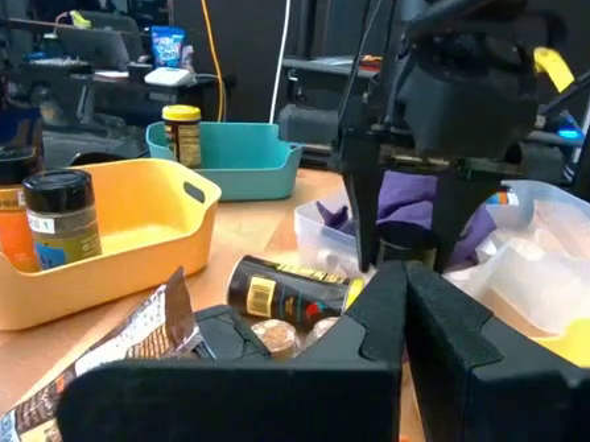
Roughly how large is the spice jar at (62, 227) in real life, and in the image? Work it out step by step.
Physical span: about 7.2 cm
Endpoints: (55, 172), (68, 263)
Span in pixels = sqrt((68 - 55)^2 + (263 - 172)^2) = 92 px
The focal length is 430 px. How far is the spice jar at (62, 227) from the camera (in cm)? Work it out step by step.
Distance = focal length * physical span / span in pixels = 430 * 7.2 / 92 = 33.7 cm
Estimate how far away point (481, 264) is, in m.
0.404
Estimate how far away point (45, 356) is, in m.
0.300
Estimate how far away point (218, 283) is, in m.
0.406
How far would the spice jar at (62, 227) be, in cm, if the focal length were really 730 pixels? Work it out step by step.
Distance = focal length * physical span / span in pixels = 730 * 7.2 / 92 = 57.1 cm
